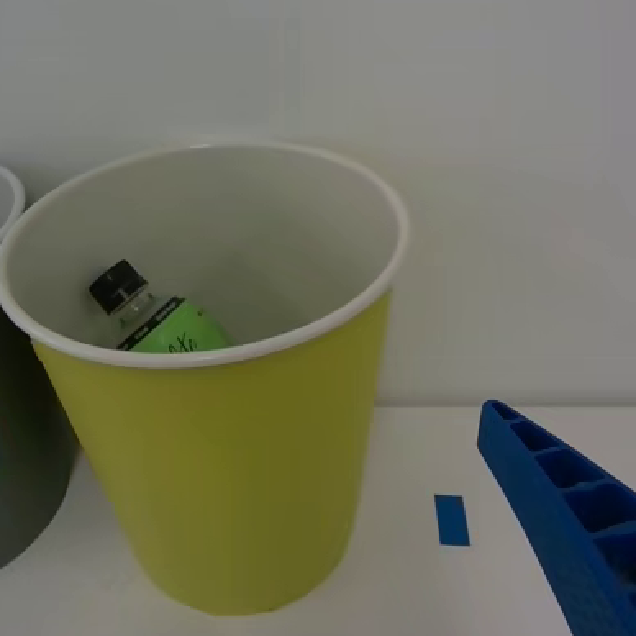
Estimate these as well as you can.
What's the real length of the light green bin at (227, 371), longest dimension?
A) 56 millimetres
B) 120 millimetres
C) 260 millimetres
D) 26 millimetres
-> C)
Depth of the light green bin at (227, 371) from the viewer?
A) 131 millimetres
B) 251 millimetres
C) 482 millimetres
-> B)
